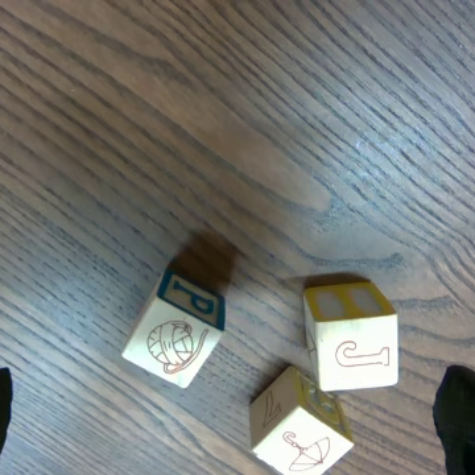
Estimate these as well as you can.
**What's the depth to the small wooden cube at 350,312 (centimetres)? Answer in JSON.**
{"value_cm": 16.1}

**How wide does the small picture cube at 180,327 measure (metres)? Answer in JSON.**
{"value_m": 0.030}

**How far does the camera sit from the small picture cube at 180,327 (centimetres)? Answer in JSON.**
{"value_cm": 16.1}

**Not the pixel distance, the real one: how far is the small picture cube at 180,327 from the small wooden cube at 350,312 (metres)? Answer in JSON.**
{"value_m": 0.064}

